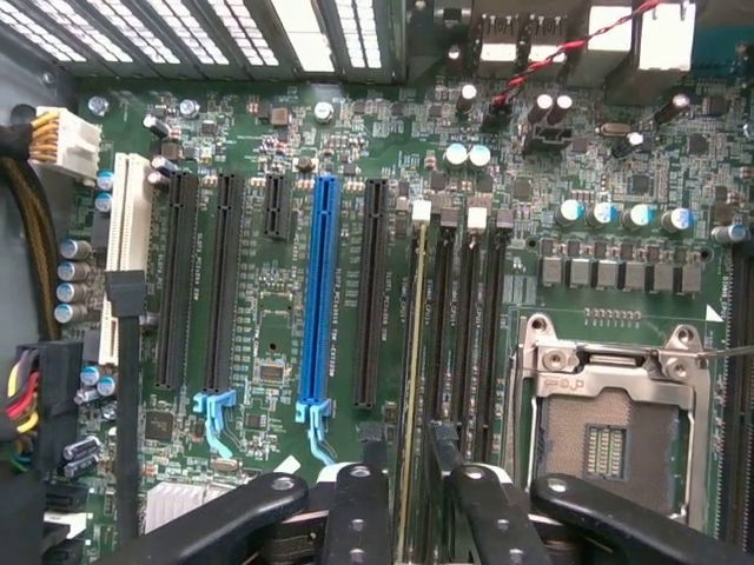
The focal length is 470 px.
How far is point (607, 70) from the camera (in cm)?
17.1
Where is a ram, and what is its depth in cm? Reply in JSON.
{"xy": [415, 341], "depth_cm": 18.6}
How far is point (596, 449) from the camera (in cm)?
17.9
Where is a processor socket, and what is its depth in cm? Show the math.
Location: (607, 430)
Edge pixels: (509, 413), (708, 428)
Span in the image = √((708 - 509)² + (428 - 413)²) = 200 px
Real span ≈ 7.5 cm
Depth = focal length · real span / span in the image = 470 · 7.5 / 200 = 17.6 cm
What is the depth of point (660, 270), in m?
0.175
